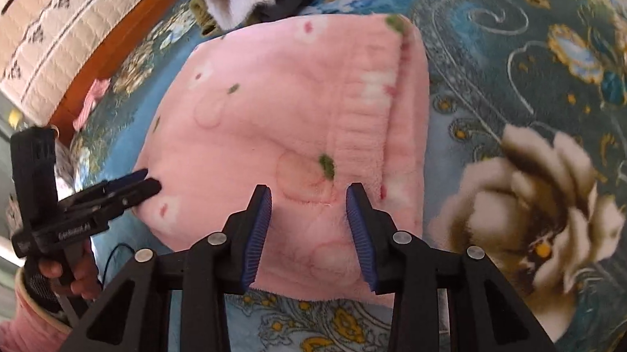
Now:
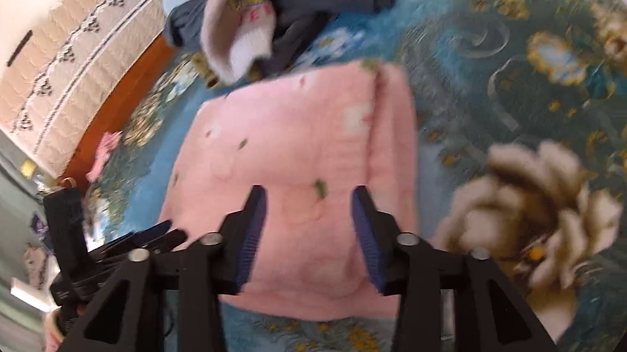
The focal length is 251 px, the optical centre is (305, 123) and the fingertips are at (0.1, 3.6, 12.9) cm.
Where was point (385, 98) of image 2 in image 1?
[409, 62]
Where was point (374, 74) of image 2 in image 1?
[400, 35]
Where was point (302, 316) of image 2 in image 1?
[284, 293]
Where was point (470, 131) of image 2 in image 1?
[483, 108]
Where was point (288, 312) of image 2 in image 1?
[269, 287]
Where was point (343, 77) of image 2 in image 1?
[361, 31]
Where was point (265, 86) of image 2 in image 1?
[265, 27]
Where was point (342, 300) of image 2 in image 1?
[332, 284]
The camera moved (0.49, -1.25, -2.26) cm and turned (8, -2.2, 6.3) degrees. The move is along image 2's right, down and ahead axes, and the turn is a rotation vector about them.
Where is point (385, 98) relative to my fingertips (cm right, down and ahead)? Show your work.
Match in image 1: (409, 62)
Lens distortion: too large to triangulate
Estimated depth ≈ 18.3 cm
Right of the camera ≈ 6.1 cm
Down from the camera ≈ -1.9 cm
Offset = (right, down, depth) - fingertips = (6.1, -1.9, 18.3) - (0.1, 3.6, 12.9) = (6.0, -5.5, 5.4) cm
Between the fingers? no
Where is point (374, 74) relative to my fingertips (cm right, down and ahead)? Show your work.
Match in image 1: (400, 35)
Lens distortion: too large to triangulate
Estimated depth ≈ 18.5 cm
Right of the camera ≈ 5.3 cm
Down from the camera ≈ -3.8 cm
Offset = (right, down, depth) - fingertips = (5.3, -3.8, 18.5) - (0.1, 3.6, 12.9) = (5.2, -7.4, 5.6) cm
Between the fingers? no
